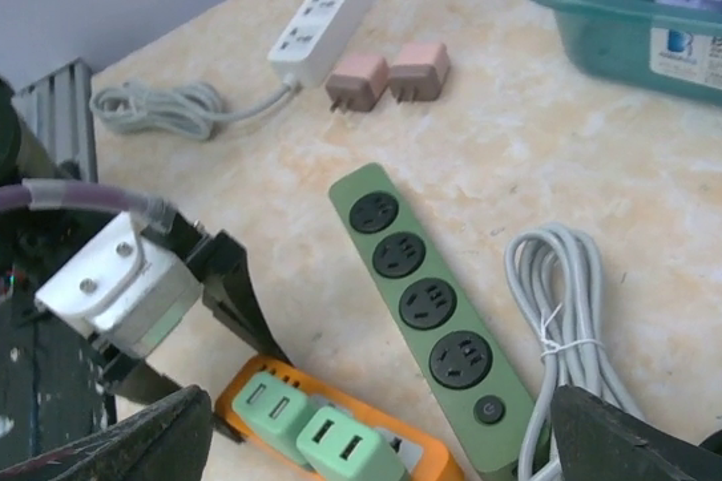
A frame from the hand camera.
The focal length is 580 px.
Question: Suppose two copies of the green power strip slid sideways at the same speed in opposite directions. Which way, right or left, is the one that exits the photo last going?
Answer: left

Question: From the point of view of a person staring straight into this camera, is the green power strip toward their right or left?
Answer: left

